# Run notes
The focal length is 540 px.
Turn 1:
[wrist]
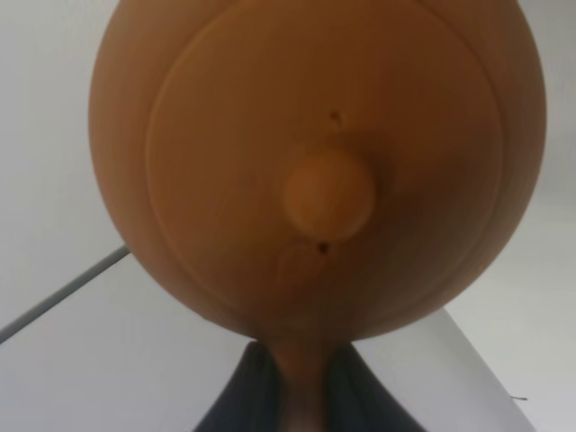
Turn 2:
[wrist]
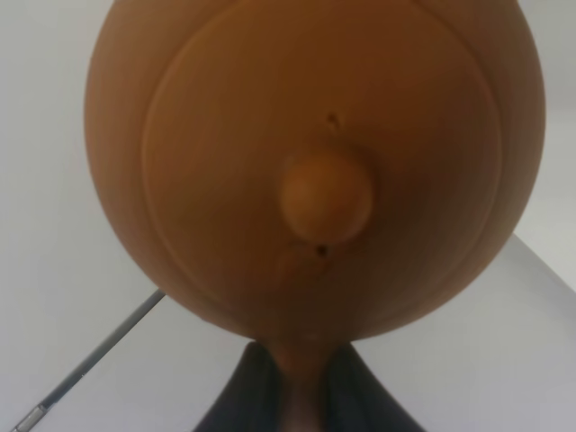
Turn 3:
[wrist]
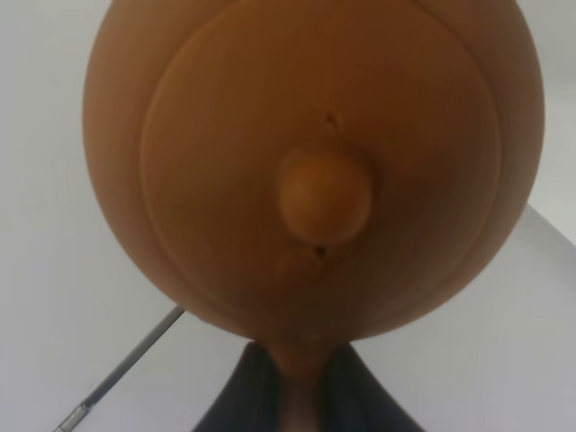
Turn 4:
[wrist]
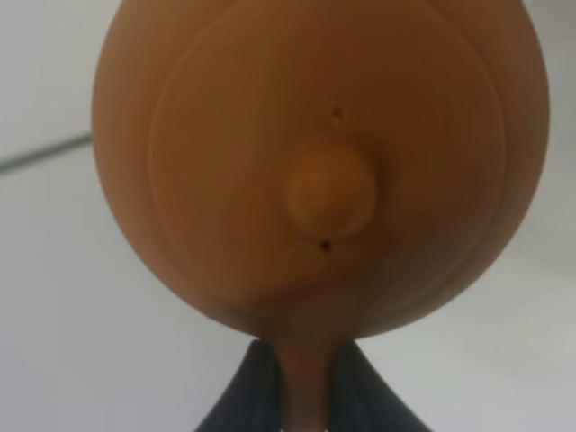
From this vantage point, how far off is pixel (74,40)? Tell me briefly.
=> Roughly 8.7 in from the viewpoint.
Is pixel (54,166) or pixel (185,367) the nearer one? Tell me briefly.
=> pixel (54,166)
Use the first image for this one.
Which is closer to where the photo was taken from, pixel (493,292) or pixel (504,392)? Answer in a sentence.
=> Pixel (493,292) is in front.
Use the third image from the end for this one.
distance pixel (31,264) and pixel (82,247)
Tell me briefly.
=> Estimated: 0.7 in.
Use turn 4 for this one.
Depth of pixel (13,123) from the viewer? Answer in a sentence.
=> I'd say 9.1 in.
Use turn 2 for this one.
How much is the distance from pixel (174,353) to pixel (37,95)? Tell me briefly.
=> Roughly 4.5 in in a straight line.
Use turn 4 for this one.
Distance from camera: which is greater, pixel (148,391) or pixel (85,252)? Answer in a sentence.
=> That's pixel (148,391).
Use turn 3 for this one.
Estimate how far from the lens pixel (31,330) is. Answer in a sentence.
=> Pixel (31,330) sits about 8.2 in away.
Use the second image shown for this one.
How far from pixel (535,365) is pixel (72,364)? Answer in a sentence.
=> I get 9.2 in.
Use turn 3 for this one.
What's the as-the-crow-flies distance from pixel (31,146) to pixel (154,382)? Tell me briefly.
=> About 4.2 in.
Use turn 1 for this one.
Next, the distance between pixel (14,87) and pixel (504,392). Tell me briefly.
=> Approximately 11.9 in.
